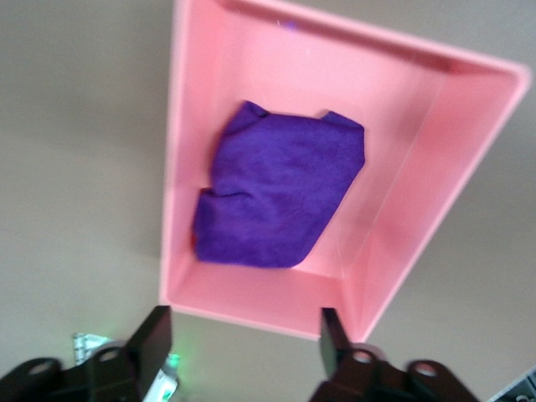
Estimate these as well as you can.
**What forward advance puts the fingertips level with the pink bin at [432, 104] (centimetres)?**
17.9 centimetres or so.

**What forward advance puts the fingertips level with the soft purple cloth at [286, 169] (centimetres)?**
20.3 centimetres or so.

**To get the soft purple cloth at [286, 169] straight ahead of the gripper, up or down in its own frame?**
Move up.

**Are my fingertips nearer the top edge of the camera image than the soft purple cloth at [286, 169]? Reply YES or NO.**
NO.

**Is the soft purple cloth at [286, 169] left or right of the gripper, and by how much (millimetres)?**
Should be 30 millimetres right.

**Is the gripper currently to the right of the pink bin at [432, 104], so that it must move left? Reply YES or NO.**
NO

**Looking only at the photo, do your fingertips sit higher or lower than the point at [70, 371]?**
The fingertips are higher in the photo.

